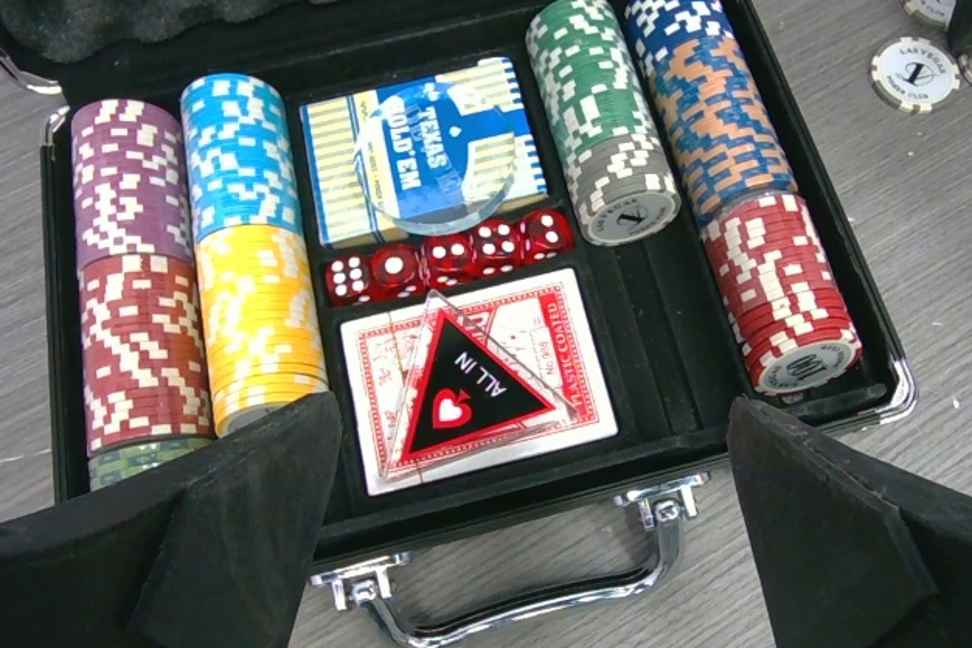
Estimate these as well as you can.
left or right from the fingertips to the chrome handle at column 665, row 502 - right
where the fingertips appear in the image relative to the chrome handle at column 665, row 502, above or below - above
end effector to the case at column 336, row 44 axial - 7.2in
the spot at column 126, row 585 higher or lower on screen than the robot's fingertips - lower
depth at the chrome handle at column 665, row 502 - 8.8in
